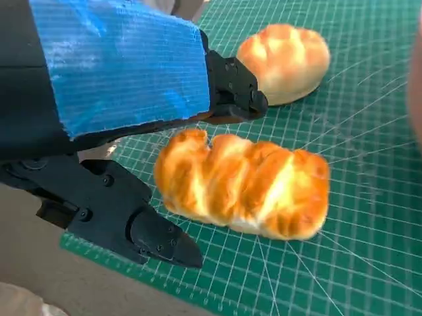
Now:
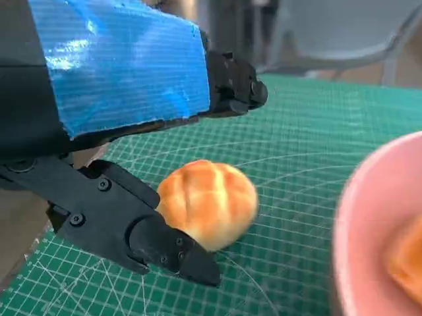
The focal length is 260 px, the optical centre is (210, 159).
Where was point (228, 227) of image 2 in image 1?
[305, 69]
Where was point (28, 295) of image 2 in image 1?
[138, 137]
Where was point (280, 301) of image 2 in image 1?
[353, 136]
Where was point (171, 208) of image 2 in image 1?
[254, 54]
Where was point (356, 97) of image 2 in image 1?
out of view
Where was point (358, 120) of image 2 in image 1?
out of view
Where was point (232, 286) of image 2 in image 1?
[306, 127]
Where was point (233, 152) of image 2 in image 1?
hidden
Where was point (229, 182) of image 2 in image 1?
[305, 32]
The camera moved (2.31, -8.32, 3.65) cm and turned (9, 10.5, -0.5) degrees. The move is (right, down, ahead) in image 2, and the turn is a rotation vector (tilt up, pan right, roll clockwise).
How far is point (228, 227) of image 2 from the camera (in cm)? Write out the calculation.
Same point in image 1: (305, 69)
Lens distortion: small
Corrected for the turn = (305, 69) rotated by (-9, -10.5, 0.5) degrees = (252, 116)
Shift in y = 116 − 227 = -111 px
Pixels from centre = 116 − 159 = -43 px
Depth = (focal length × move down − pixels from centre × move ahead) / shift = (260 × (-8.32) − (-43) × 3.65) / (-111) = (-2163.2 − (-156.95)) / (-111) = -2006.25 / (-111) = 18.1 cm
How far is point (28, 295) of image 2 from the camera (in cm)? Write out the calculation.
Same point in image 1: (138, 137)
Lens distortion: small
Corrected for the turn = (138, 137) rotated by (-9, -10.5, 0.5) degrees = (83, 177)
Shift in y = 177 − 295 = -118 px
Pixels from centre = 177 − 159 = 18 px
Depth = (focal length × move down − pixels from centre × move ahead) / shift = (260 × (-8.32) − 18 × 3.65) / (-118) = (-2163.2 − 65.7) / (-118) = -2228.9 / (-118) = 18.9 cm
